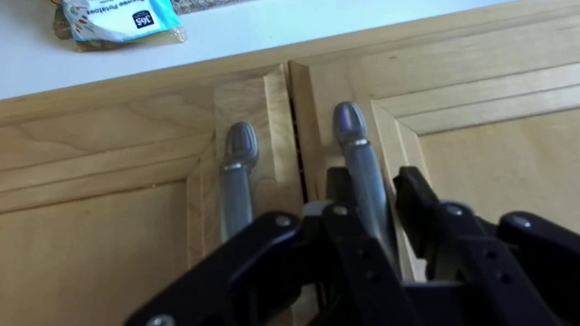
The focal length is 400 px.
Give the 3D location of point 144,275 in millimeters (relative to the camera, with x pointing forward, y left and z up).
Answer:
(186, 67, -52)

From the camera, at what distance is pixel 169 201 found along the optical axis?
7.80 inches

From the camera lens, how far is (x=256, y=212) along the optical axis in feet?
0.575

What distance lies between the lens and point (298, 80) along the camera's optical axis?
0.212 m

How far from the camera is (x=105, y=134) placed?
21.4cm

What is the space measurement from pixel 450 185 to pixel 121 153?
0.539 ft

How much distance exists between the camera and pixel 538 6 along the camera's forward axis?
0.697 feet

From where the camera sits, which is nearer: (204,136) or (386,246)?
(386,246)

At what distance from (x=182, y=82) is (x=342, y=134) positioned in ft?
0.328

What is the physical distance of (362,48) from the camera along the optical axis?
216 millimetres

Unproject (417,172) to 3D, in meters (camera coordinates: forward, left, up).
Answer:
(0.157, -0.051, -0.004)

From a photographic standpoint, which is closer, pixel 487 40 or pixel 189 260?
pixel 189 260

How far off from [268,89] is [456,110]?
0.313 ft

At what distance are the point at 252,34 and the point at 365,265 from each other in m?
0.613

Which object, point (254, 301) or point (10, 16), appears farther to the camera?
point (10, 16)

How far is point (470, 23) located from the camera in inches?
8.49

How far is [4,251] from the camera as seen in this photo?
0.203m
